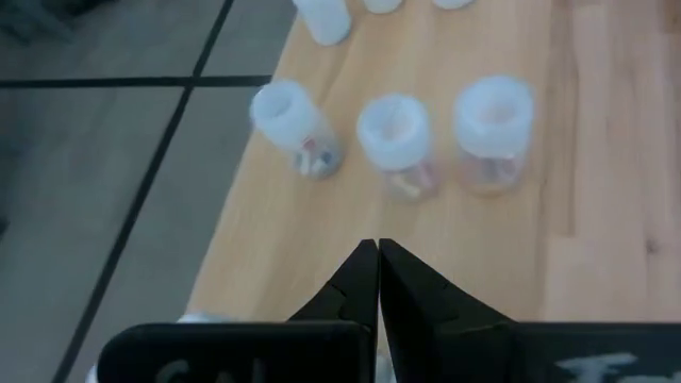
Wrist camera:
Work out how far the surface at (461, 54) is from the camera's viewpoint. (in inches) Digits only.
8.6
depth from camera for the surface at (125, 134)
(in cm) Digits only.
182.1
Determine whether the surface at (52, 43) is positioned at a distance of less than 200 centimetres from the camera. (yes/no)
No
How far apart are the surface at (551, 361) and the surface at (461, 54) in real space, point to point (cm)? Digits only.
21.8
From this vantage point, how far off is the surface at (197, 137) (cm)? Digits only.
163.5
